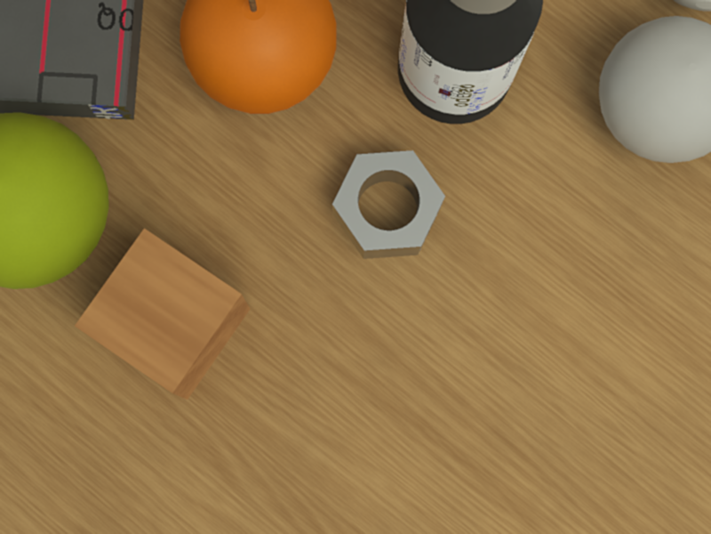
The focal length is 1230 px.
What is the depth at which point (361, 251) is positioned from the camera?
49.1 cm

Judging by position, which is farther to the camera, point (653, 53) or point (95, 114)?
point (95, 114)

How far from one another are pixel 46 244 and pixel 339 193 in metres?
0.114

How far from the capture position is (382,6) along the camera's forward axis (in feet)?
1.699

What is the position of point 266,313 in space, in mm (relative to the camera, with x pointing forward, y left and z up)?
(497, 36, -19)

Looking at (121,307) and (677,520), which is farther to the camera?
(677,520)

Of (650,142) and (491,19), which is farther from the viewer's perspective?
(650,142)

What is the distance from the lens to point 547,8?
51.9 cm

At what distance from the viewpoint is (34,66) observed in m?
0.491

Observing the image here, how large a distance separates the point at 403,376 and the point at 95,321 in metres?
0.124

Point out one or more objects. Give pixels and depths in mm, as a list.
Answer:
- ball [660, 90]: 458 mm

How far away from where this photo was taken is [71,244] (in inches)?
17.81

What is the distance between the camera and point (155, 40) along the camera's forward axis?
51.4cm

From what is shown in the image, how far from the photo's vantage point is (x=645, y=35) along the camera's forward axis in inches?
18.43

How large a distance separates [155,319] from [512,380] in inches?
5.69

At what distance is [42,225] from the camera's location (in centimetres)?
44.1

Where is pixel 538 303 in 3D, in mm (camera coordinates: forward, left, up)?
(499, -74, -15)

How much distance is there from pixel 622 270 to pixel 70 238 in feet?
0.718
